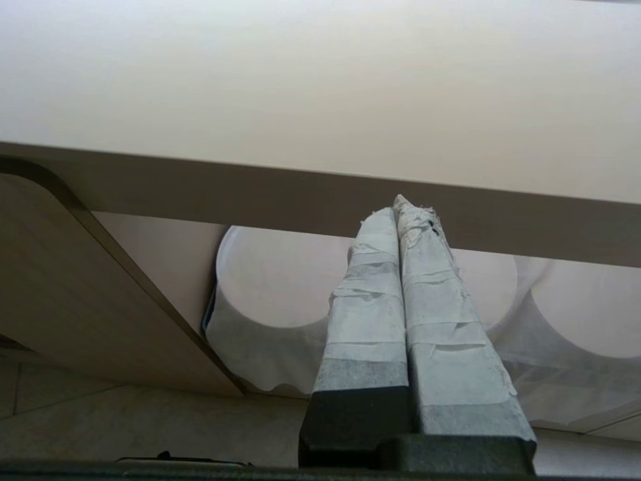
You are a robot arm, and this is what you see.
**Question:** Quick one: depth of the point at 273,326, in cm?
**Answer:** 67.4 centimetres

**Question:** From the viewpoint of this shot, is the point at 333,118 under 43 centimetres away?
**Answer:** yes

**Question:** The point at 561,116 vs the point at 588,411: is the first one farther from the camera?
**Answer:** no

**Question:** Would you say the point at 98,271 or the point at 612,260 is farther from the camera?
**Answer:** the point at 98,271

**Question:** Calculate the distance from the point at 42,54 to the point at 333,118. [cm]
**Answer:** 25.7 centimetres

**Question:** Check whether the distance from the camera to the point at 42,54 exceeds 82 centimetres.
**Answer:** no

